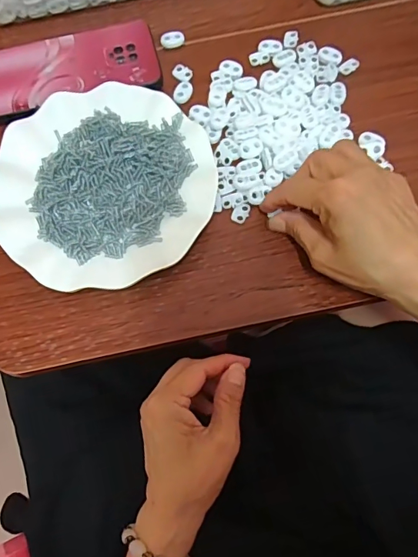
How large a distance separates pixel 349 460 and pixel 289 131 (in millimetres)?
296

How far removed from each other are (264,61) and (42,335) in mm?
324

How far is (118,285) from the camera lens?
13.27 inches

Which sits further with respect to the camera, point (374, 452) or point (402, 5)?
point (402, 5)

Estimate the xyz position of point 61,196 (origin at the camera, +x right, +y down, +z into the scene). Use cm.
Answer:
(-12.4, -6.8, 37.4)

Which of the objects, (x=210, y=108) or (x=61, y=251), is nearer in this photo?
(x=61, y=251)

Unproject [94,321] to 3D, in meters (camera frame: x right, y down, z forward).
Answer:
(-0.092, 0.035, 0.349)

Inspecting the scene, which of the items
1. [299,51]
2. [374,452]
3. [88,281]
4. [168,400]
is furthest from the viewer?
[299,51]

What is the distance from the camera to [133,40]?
437 mm

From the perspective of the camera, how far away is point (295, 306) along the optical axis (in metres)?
0.36

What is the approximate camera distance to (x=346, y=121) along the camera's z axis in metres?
0.41

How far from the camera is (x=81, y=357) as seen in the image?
335mm

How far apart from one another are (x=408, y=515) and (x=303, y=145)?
336 mm

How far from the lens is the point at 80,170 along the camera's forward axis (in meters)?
0.38

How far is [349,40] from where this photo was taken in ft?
1.47

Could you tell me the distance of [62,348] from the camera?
0.34 metres

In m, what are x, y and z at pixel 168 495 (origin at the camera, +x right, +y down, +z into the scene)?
(-0.028, 0.148, 0.288)

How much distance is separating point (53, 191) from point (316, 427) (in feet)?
1.04

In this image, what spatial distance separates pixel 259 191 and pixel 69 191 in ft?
0.52

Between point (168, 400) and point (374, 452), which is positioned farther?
point (374, 452)

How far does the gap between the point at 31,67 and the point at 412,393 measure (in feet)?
1.55

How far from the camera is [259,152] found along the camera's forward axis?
398 millimetres

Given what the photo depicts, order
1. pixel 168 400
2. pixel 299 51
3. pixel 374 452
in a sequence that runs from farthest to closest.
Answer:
pixel 299 51 → pixel 374 452 → pixel 168 400
